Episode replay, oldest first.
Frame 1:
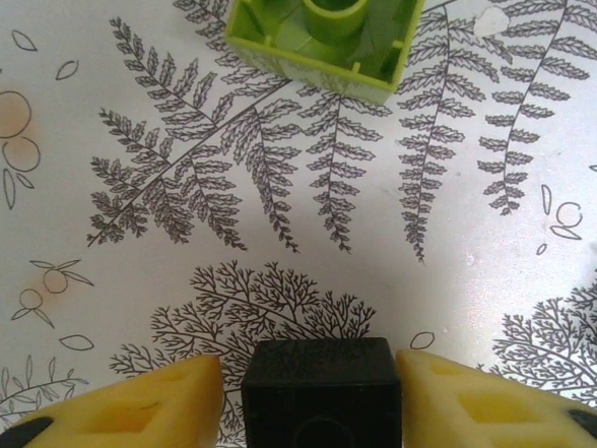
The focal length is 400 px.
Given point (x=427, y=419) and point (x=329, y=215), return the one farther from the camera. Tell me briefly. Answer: Point (x=329, y=215) is deeper.
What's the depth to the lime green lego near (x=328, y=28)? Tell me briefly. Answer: Roughly 75 millimetres from the viewpoint.
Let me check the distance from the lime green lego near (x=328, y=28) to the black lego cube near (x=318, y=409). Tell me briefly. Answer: Looks like 74 millimetres.
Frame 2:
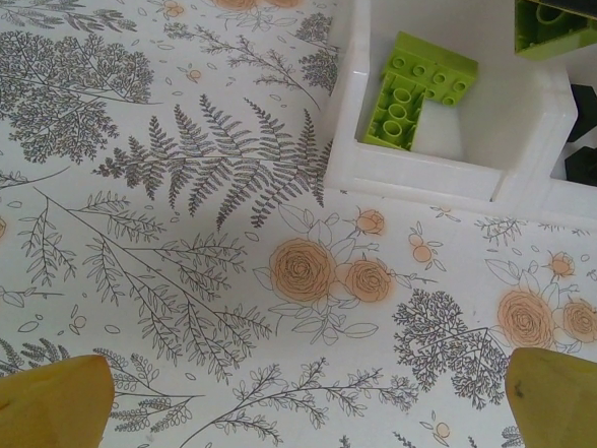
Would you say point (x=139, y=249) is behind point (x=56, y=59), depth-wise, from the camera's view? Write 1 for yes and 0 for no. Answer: 0
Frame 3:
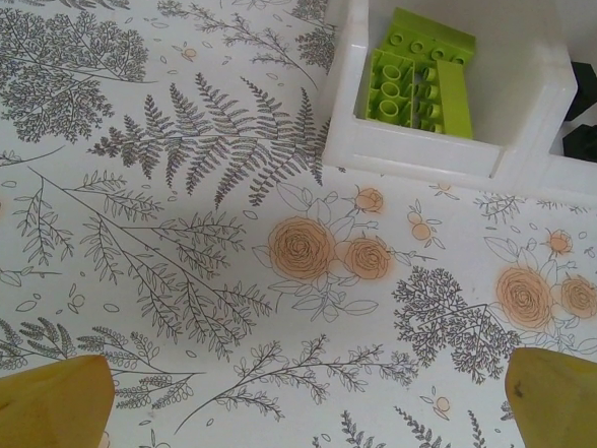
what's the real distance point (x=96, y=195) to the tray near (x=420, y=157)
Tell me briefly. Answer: Roughly 188 millimetres.
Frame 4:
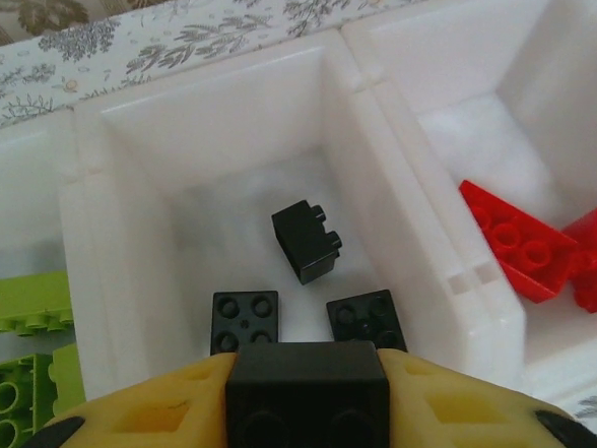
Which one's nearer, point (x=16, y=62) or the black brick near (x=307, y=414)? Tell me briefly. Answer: Going with the black brick near (x=307, y=414).
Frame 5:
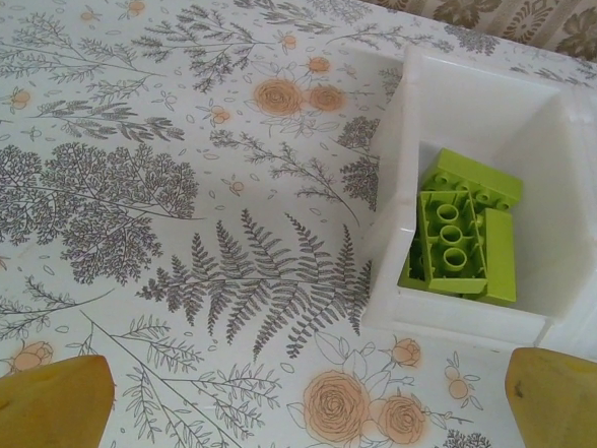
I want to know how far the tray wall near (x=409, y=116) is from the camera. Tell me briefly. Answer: That's 238 millimetres.
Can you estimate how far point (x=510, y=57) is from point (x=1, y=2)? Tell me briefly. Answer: approx 472 millimetres
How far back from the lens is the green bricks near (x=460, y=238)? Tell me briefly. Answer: Around 239 millimetres.
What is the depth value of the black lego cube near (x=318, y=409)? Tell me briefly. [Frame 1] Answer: The depth is 79 millimetres.
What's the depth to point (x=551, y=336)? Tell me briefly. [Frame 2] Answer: I'd say 248 millimetres.
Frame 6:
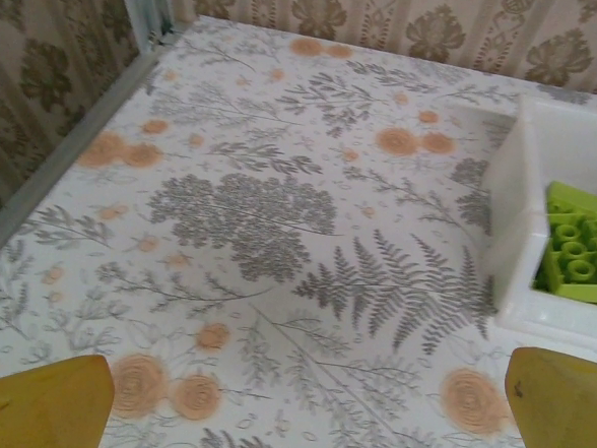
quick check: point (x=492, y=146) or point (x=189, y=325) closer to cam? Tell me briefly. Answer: The nearer one is point (x=189, y=325).
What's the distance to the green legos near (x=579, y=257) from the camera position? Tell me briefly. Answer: Somewhere near 264 millimetres.
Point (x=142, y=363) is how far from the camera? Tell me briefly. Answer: The depth is 257 millimetres.
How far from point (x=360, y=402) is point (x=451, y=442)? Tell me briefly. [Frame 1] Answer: It's about 21 millimetres.
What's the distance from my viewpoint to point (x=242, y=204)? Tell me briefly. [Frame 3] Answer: Depth: 239 millimetres.
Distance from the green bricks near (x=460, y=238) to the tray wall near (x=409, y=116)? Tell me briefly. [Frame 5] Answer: ~80 millimetres
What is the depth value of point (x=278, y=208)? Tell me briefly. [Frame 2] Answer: It's roughly 250 millimetres from the lens.
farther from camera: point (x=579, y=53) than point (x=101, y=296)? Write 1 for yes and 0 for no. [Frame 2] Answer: 1
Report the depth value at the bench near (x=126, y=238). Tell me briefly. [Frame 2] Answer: Its depth is about 225 millimetres.
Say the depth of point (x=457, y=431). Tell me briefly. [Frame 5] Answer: Maybe 237 millimetres.
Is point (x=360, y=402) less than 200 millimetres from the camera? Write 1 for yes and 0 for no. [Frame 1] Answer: 1
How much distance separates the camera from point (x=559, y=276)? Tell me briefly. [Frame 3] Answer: About 262 millimetres from the camera.
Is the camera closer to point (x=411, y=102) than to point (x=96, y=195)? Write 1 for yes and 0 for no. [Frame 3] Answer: 0
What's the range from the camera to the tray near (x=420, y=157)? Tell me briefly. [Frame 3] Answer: Its depth is about 232 millimetres.
